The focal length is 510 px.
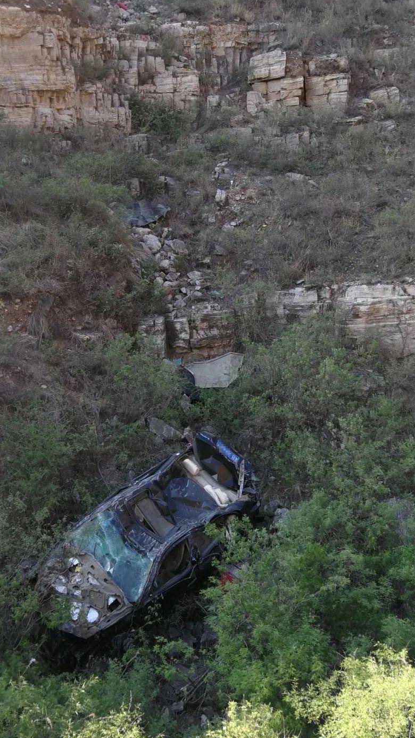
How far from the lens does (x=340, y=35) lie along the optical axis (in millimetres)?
9959

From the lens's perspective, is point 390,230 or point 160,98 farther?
point 160,98

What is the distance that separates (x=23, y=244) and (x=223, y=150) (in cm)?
443

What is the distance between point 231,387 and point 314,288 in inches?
78.4

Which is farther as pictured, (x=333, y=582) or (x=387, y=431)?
(x=387, y=431)

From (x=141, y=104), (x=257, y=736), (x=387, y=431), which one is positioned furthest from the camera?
(x=141, y=104)

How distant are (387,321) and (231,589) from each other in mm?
4115

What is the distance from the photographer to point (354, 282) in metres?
6.73

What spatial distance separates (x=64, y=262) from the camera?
245 inches

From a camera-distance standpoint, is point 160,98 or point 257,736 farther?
point 160,98

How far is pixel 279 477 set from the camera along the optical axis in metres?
5.33

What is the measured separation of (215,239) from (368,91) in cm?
493

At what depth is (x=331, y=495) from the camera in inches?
185

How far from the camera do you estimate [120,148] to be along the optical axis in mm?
8436

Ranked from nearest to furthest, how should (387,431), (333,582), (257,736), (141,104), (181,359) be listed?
1. (257,736)
2. (333,582)
3. (387,431)
4. (181,359)
5. (141,104)

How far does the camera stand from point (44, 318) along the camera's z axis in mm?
5869

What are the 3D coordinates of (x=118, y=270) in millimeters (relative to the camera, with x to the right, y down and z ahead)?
(-1157, -1293, 6615)

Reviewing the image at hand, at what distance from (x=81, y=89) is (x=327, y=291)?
5.78 m

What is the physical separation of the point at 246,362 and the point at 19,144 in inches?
197

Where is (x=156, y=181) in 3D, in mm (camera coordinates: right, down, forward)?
(-825, -3049, 8171)

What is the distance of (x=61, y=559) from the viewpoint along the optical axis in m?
4.16

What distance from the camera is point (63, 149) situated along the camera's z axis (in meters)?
8.13

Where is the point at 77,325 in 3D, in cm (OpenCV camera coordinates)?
(-155, -53, 610)
